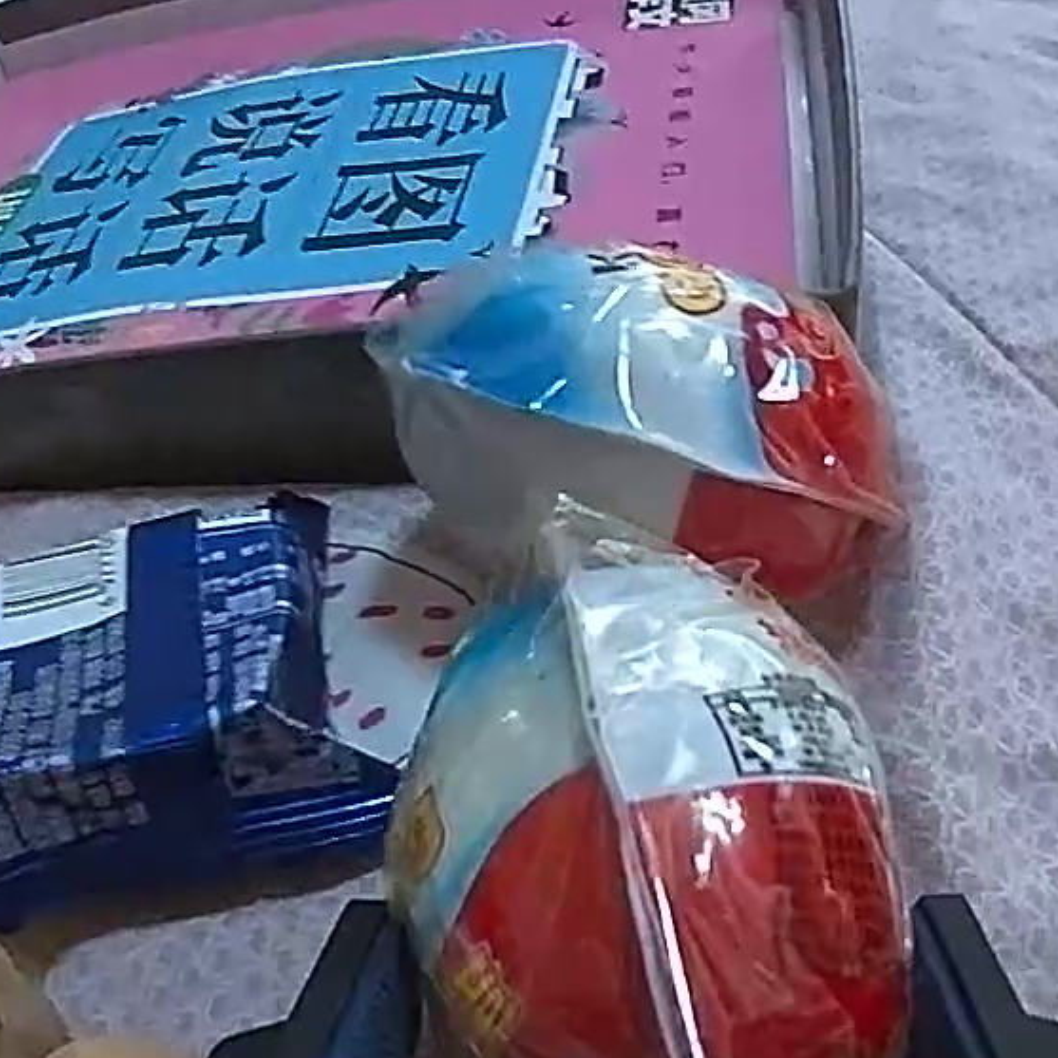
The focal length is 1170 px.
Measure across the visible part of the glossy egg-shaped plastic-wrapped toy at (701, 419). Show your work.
True size ≈ 6.6 cm
Opposite edges: (382, 366), (891, 452)
Size in the image = √((891 − 382)² + (452 − 366)²) = 516 px
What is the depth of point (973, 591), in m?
0.164
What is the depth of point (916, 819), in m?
0.142
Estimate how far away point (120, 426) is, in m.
0.193
